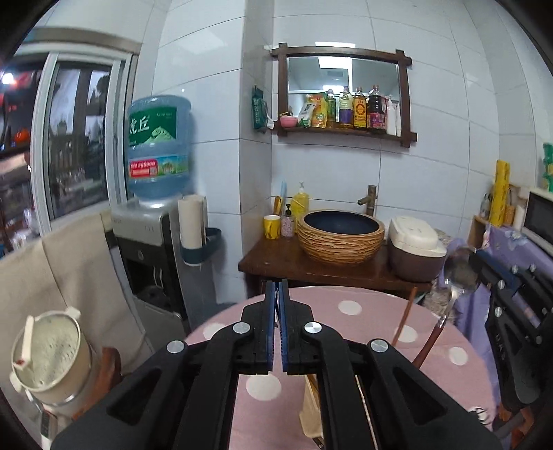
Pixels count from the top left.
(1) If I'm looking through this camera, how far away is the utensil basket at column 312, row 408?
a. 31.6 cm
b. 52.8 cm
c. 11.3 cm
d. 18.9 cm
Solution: d. 18.9 cm
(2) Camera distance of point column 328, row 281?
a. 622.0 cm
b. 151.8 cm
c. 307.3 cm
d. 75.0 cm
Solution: d. 75.0 cm
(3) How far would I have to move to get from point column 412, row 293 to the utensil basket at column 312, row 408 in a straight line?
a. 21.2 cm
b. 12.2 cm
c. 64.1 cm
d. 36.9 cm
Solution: a. 21.2 cm
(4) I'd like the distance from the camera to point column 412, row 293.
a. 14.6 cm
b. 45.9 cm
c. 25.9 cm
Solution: c. 25.9 cm
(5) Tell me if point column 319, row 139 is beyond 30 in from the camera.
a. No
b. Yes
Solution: b. Yes
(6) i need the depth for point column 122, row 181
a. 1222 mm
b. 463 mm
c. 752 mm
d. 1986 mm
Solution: c. 752 mm
